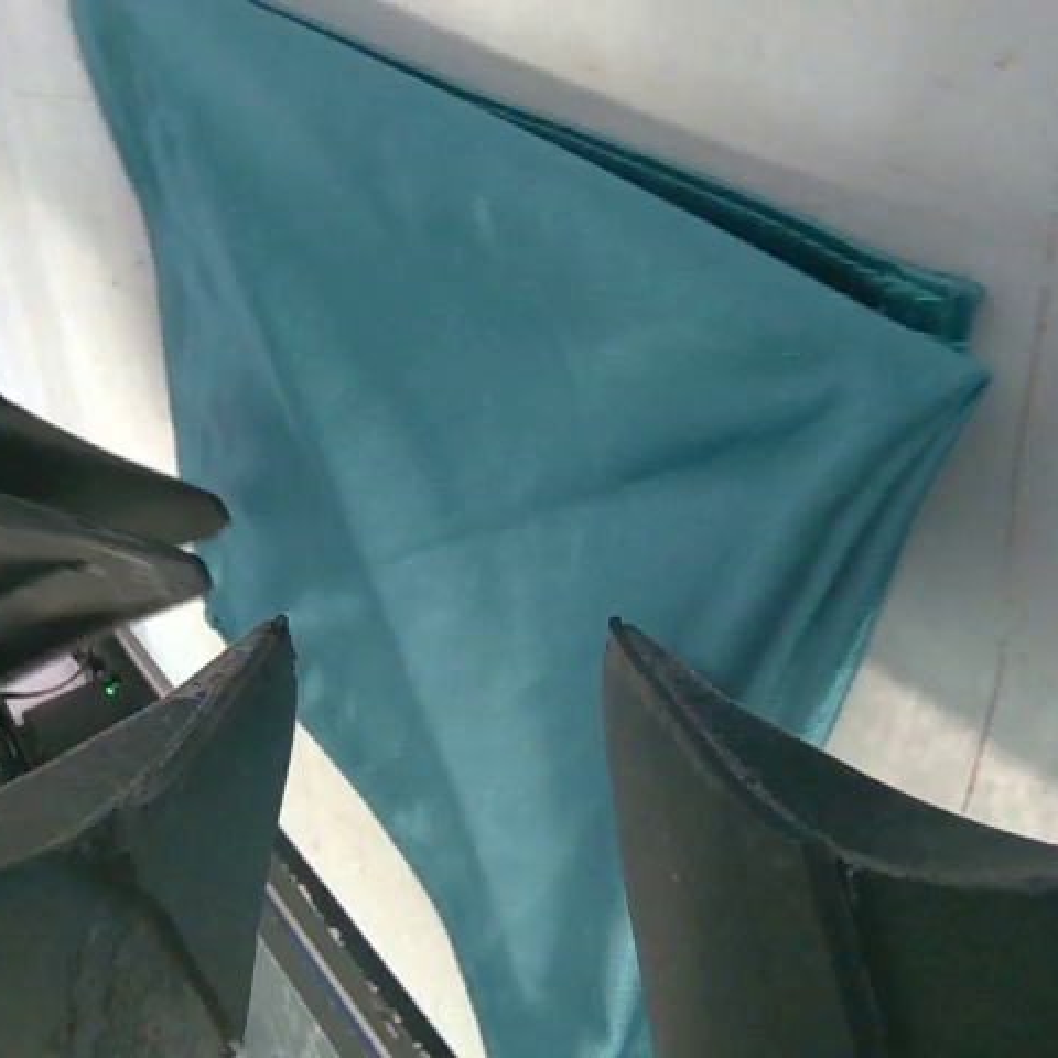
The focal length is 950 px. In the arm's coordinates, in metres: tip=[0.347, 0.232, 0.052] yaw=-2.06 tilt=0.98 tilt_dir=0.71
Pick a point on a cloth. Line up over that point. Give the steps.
Cloth: at (567, 397)
Where the gripper would land: (625, 553)
Error right in the picture ≈ -0.015 m
Error up in the picture ≈ 0.025 m
Picture right, in the arm's axes = (cos(yaw), sin(yaw)) = (cos(-2.06), sin(-2.06)) = (-0.470, -0.883)
Picture up, in the arm's axes = (-sin(yaw), cos(yaw)) = (0.883, -0.470)
Move = error right × picture right + error up × picture up = -0.015 × (-0.470, -0.883) + 0.025 × (0.883, -0.470) = (0.029, 0.001) m
Target = tip + move = (0.347, 0.232) + (0.029, 0.001) = (0.376, 0.233) m
Length of the move = √(0.029² + 0.001²) = 0.029 m
Already lined up (within 0.02 m)? 0.029 ≥ 0.02, so no
